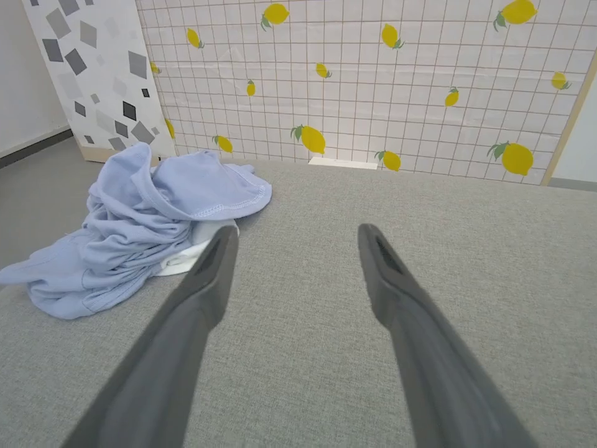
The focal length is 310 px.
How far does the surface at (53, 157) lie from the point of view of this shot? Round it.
55 inches
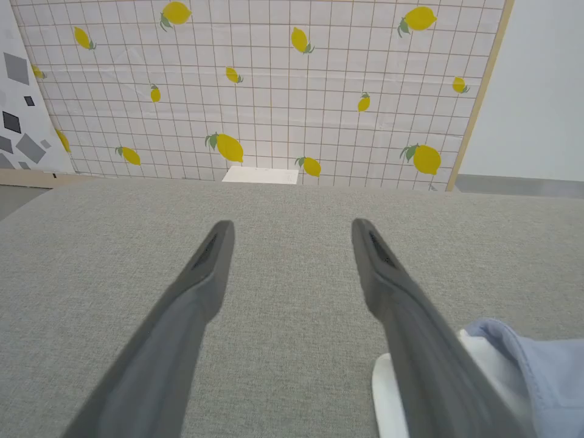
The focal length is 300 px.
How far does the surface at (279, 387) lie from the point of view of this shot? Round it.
7 inches
